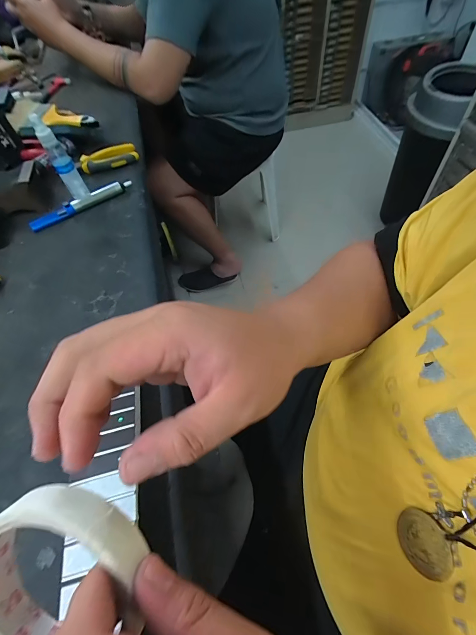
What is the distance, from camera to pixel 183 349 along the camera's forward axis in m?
0.149

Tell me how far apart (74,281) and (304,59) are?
7.432 ft

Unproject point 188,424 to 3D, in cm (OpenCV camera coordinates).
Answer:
(-2.4, 5.2, 14.6)

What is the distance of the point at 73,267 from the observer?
1.489ft

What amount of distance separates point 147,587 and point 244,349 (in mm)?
113

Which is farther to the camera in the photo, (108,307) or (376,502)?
(108,307)

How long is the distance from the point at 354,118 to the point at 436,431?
8.145ft

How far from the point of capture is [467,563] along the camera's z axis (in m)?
0.195

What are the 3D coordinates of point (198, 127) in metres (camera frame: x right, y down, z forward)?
(-0.131, -0.635, 0.999)

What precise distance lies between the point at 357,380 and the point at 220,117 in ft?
3.218

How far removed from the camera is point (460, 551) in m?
0.202

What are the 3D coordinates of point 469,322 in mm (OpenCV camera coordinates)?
(165, 4, 207)

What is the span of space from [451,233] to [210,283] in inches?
45.08

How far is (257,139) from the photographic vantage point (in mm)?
1049

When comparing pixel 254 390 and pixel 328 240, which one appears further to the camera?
pixel 328 240

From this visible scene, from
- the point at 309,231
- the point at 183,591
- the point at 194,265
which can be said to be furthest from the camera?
the point at 309,231

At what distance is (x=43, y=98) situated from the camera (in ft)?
2.661

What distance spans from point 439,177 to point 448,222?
38.23 inches

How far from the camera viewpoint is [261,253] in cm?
174.6

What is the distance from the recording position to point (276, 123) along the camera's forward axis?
106.7 centimetres

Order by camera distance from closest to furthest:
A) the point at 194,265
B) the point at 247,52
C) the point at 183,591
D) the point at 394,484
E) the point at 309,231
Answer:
1. the point at 183,591
2. the point at 394,484
3. the point at 247,52
4. the point at 194,265
5. the point at 309,231

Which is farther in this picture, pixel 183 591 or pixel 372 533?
pixel 372 533

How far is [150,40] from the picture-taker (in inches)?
28.89
